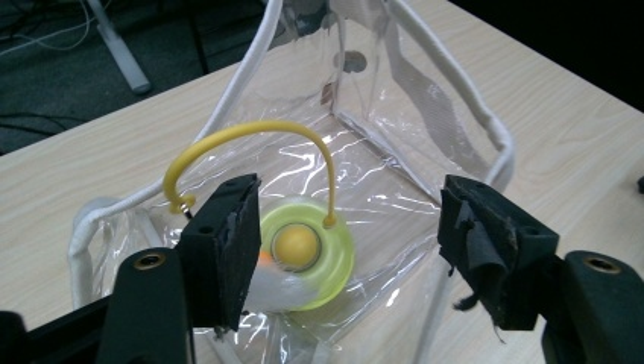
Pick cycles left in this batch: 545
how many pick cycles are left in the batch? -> There are 545 pick cycles left.
From the camera's point of view, which is nearer: the spot at pixel (220, 55) or the spot at pixel (334, 129)? Use a full sentence. -> Of the spot at pixel (220, 55) and the spot at pixel (334, 129), the lower depth value goes to the spot at pixel (334, 129).
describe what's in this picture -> Two black gripper jaws are over a clear plastic bag with white edging on a light wood table, with a round yellow-green item and a curved yellow cord at the bag.
Depth reading at the spot at pixel (505, 290)? Use a full sentence. -> Measured from the camera, the spot at pixel (505, 290) is 2.8 inches away.
Does the spot at pixel (167, 40) appear closer to the camera than the spot at pixel (400, 264) in this picture? -> no
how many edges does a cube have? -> A cube has 12 edges.
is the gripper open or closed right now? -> It's open, with a wide gap between the two black jaws.
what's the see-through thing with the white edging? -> It's a clear plastic bag or pouch.
How much distance separates the camera from the yellow-green toy located at (304, 252)? Use a full sentence. -> The camera sees the yellow-green toy located at (304, 252) at a depth of 9.7 inches.
